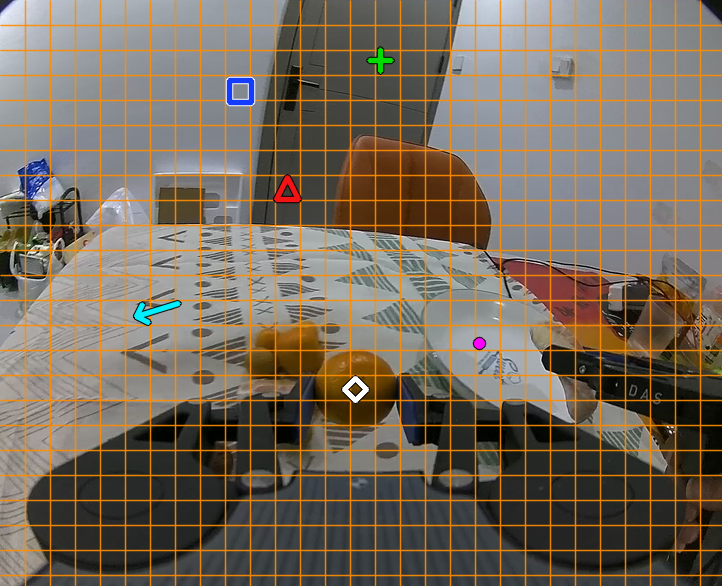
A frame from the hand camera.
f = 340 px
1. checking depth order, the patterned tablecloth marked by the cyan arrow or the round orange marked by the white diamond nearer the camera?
The round orange
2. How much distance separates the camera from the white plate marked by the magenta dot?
0.36 meters
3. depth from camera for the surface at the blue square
1.31 meters
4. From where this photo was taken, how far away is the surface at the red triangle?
1.65 meters
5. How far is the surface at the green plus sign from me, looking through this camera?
1.39 meters
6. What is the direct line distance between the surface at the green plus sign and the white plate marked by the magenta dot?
1.64 meters
